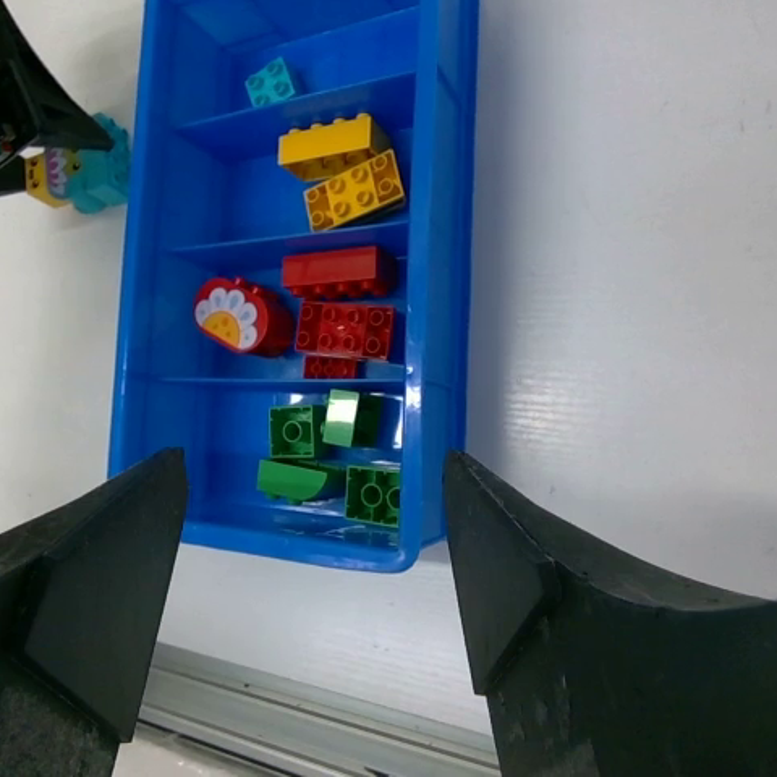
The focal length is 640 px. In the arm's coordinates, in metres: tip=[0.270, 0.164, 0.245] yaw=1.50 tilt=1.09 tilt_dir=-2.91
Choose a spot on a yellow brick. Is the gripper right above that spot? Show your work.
Yellow brick: pixel (319, 152)
Spot straight below the gripper: (536, 469)
Gap right in the picture ≈ -0.111 m
Gap up in the picture ≈ 0.190 m
Picture right, in the arm's axes = (cos(yaw), sin(yaw)) = (cos(1.50), sin(1.50)) = (0.071, 0.997)
Picture up, in the arm's axes = (-sin(yaw), cos(yaw)) = (-0.997, 0.071)
Move = gap right × picture right + gap up × picture up = -0.111 × (0.071, 0.997) + 0.190 × (-0.997, 0.071) = (-0.197, -0.097) m
Goal = tip + move = (0.270, 0.164) + (-0.197, -0.097) = (0.073, 0.067) m
Length of the move = √((-0.197)² + (-0.097)²) = 0.220 m
Lined up (within 0.02 m)? 0.220 ≥ 0.02, so no
